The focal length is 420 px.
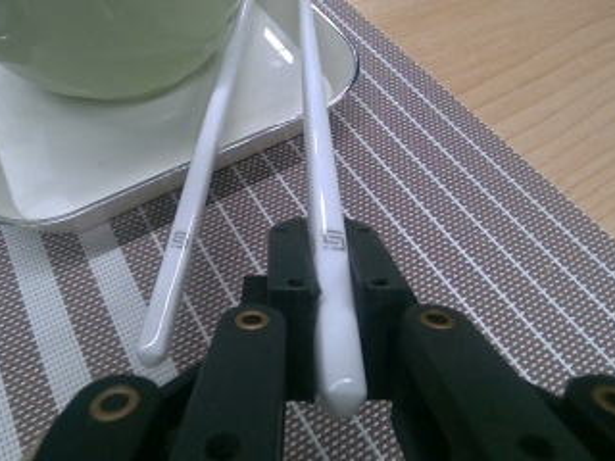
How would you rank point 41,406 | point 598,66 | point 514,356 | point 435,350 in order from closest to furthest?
point 435,350 < point 41,406 < point 514,356 < point 598,66

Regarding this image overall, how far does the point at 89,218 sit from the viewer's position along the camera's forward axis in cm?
13.1

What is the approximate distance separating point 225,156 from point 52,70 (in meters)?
0.06

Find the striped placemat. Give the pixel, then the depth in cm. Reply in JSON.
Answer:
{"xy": [485, 219], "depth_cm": 15.8}

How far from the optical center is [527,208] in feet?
0.53

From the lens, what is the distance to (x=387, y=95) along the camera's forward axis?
0.612 feet

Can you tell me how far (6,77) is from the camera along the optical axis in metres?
0.17

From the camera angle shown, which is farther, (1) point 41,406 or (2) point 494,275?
(2) point 494,275

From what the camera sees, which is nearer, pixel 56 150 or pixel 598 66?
pixel 56 150

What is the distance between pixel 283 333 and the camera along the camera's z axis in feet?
0.22

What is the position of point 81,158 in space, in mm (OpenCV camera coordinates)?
(-87, -28, 153)

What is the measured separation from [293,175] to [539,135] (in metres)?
0.11

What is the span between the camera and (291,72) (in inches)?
7.32

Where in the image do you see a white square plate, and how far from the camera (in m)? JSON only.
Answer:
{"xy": [49, 183], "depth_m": 0.146}

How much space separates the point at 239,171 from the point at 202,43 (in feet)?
0.16

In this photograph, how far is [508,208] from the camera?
16.2 cm

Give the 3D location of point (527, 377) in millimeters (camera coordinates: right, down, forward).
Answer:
(66, 45, 131)

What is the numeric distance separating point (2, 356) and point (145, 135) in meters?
0.09

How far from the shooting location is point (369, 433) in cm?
11.8
